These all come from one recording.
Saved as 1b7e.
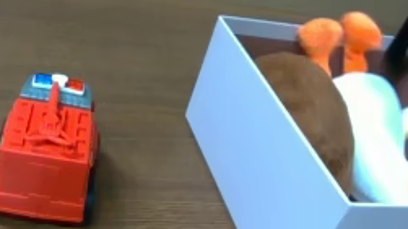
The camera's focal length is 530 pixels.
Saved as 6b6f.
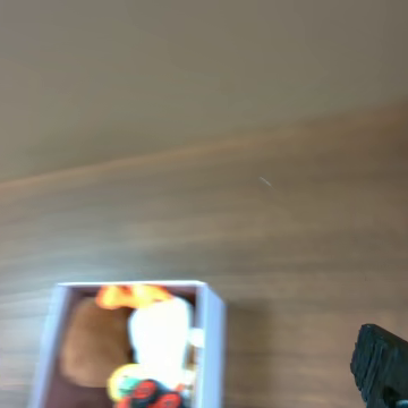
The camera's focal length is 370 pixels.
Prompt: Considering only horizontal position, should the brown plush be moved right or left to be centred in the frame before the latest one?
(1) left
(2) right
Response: (1) left

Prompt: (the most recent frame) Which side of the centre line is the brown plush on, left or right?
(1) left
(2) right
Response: (1) left

